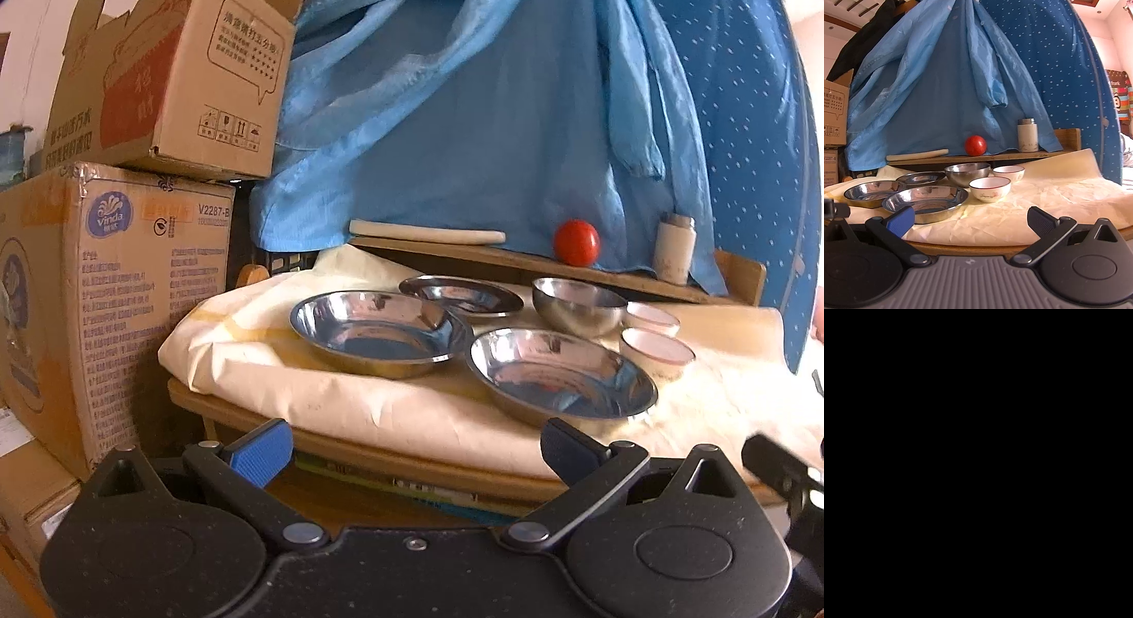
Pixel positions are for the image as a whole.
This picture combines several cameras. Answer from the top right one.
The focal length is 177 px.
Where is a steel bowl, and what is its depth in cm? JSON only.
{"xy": [967, 173], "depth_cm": 43.9}
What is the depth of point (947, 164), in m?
0.606
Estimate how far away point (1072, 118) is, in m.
0.566
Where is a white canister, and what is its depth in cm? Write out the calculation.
Pixel: (1027, 135)
Edge pixels: (1026, 118), (1029, 152)
Size in pixels = sqrt((1029 - 1026)^2 + (152 - 118)^2) = 34 px
Physical size: about 11.1 cm
Distance = focal length * physical size / size in pixels = 177 * 11.1 / 34 = 57.8 cm
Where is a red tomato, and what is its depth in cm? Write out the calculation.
Pixel: (975, 145)
Edge pixels: (964, 147), (986, 144)
Size in pixels = sqrt((986 - 964)^2 + (147 - 144)^2) = 22 px
Physical size: about 7.2 cm
Distance = focal length * physical size / size in pixels = 177 * 7.2 / 22 = 57.9 cm
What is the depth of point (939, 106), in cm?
63.2
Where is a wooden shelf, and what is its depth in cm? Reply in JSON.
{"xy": [992, 156], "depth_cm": 55.9}
